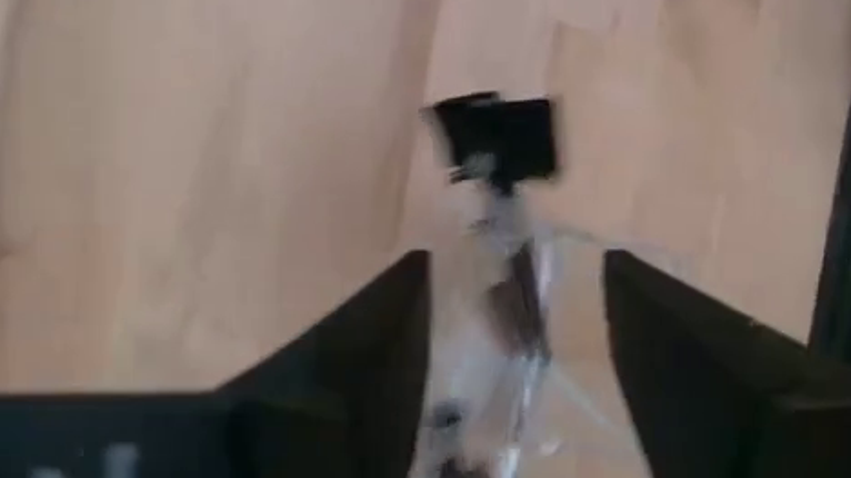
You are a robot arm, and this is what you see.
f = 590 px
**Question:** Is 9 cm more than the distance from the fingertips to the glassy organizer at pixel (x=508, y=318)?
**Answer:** no

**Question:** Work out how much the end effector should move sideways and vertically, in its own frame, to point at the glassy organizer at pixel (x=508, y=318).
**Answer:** right: 0.6 cm / down: 7.6 cm

